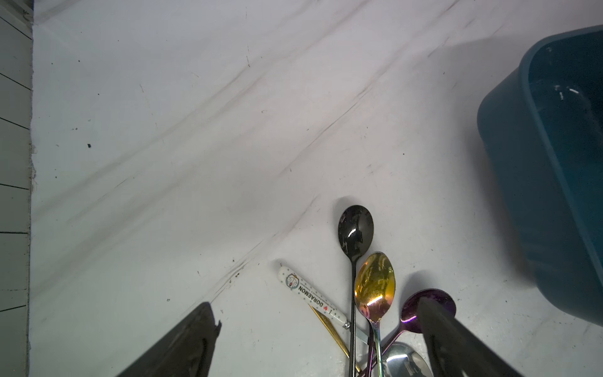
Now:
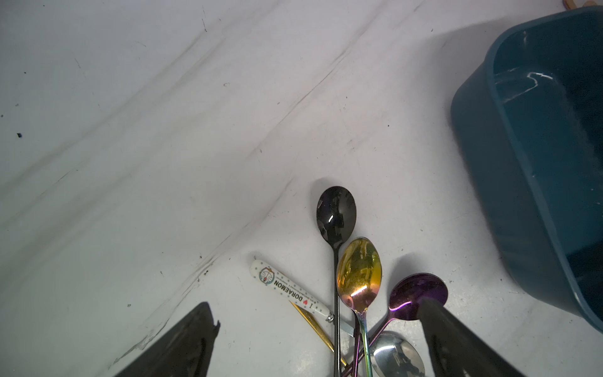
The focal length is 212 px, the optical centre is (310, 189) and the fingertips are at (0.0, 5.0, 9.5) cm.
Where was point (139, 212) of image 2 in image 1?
[183, 217]
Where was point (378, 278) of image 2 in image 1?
[392, 291]
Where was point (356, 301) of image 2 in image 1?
[371, 311]
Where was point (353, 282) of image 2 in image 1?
[369, 292]
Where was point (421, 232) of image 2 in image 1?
[431, 252]
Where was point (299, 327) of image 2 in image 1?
[317, 332]
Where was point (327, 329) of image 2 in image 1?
[343, 335]
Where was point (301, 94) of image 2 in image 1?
[328, 123]
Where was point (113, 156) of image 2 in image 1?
[165, 167]
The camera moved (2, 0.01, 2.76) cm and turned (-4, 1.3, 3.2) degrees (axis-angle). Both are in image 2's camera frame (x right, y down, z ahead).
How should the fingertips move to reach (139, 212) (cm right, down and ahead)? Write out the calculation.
Match in image 1: (183, 217)
Lens distortion: small
Corrected for the turn = (183, 217) rotated by (4, -1.3, -3.2) degrees = (179, 210)
Disparity in x = 179 - 139 = 40 px
Pixels from centre = 179 - 310 = -131 px
Depth = (focal length × move right - pixels from centre × move ahead) / disparity = (212 × 2 - (-131) × 2.76) / 40 = (424 - (-361.56)) / 40 = 785.56 / 40 = 19.6 cm
Right of the camera ≈ -16.0 cm
Down from the camera ≈ 2.0 cm
Offset = (right, down, depth) - fingertips = (-16.0, 2.0, 19.6) - (0.0, 5.0, 9.5) = (-16.0, -3.0, 10.1) cm
Is that point where the fingertips would close? no
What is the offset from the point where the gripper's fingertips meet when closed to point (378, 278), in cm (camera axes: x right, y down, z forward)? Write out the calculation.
Match in image 1: (392, 291)
Lens distortion: small
Corrected for the turn = (392, 291) rotated by (4, -1.3, -3.2) degrees = (389, 268)
Disparity in x = 389 - 378 = 11 px
Pixels from centre = 389 - 310 = 79 px
Depth = (focal length × move right - pixels from centre × move ahead) / disparity = (212 × 2 - 79 × 2.76) / 11 = (424 - 218.04) / 11 = 205.96 / 11 = 18.7 cm
Right of the camera ≈ 6.0 cm
Down from the camera ≈ 7.4 cm
Offset = (right, down, depth) - fingertips = (6.0, 7.4, 18.7) - (0.0, 5.0, 9.5) = (6.0, 2.4, 9.2) cm
Is that point where the fingertips would close? no
